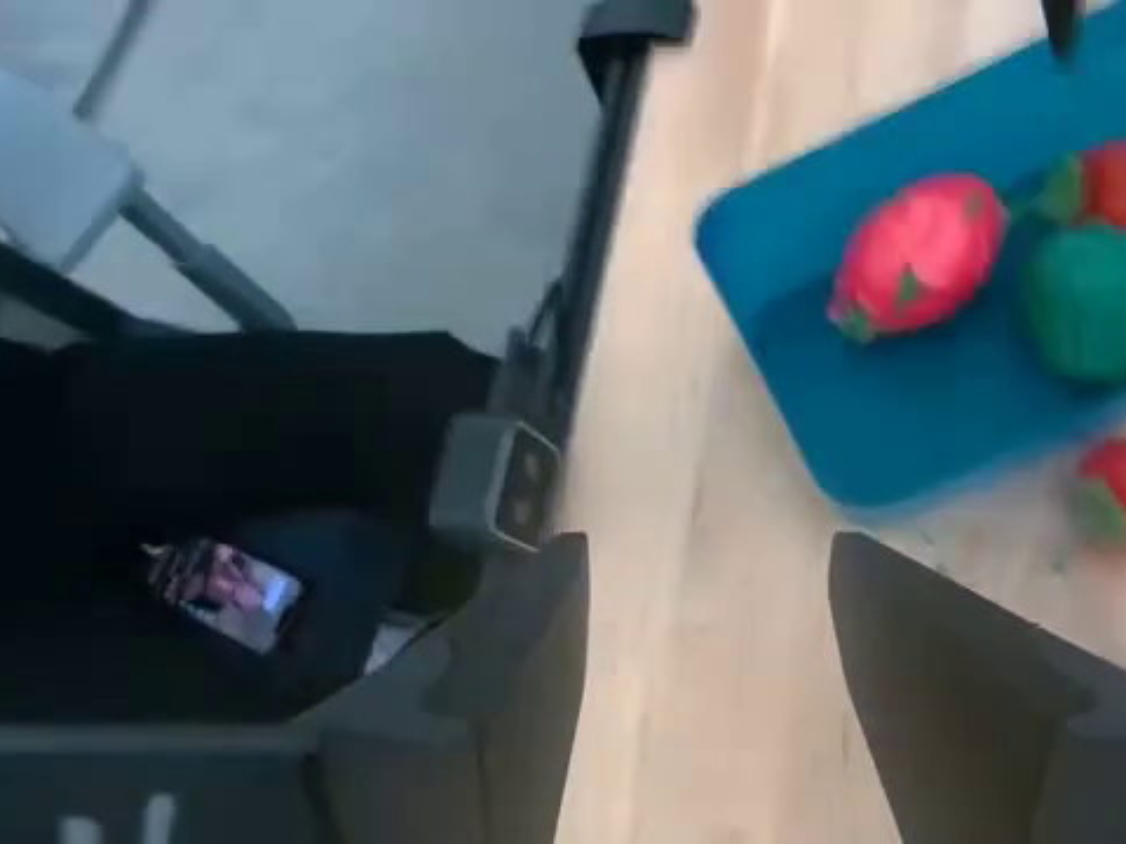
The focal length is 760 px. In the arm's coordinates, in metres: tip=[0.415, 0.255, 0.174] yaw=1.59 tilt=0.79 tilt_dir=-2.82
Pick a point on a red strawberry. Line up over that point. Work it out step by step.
Red strawberry: at (1110, 186)
Where the gripper would land: (826, 661)
Gap right in the picture ~ 0.115 m
Gap up in the picture ~ 0.157 m
Picture right, in the arm's axes = (cos(yaw), sin(yaw)) = (cos(1.59), sin(1.59)) = (-0.019, 1.000)
Picture up, in the arm's axes = (-sin(yaw), cos(yaw)) = (-1.000, -0.019)
Move = gap right * picture right + gap up * picture up = 0.115 * (-0.019, 1.000) + 0.157 * (-1.000, -0.019) = (-0.159, 0.112) m
Goal = tip + move = (0.415, 0.255) + (-0.159, 0.112) = (0.256, 0.367) m
Distance to move = sqrt((-0.159)**2 + 0.112**2) = 0.194 m
Lined up before the move (within 0.02 m)? 0.194 >= 0.02, so no
